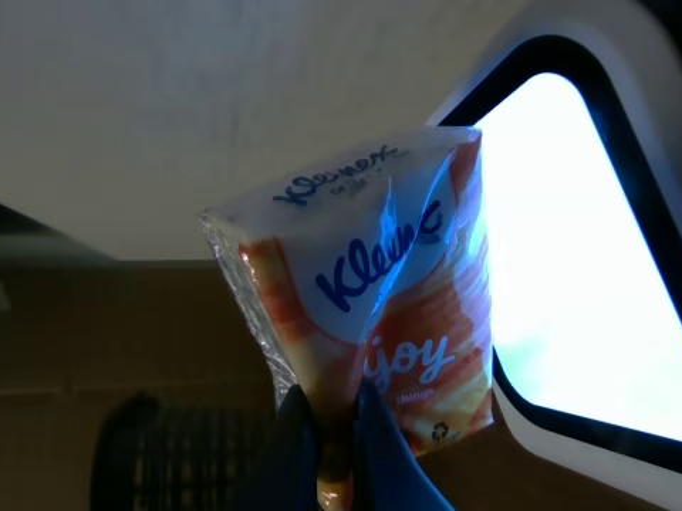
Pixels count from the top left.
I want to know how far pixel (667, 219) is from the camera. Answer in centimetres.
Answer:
7.4 centimetres
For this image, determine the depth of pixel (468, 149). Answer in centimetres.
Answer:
9.2 centimetres
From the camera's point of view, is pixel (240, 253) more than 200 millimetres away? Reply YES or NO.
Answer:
NO
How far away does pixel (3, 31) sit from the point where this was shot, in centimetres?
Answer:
16.8 centimetres
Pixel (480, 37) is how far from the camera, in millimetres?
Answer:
178 millimetres
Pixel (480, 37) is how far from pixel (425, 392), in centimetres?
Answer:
14.0 centimetres
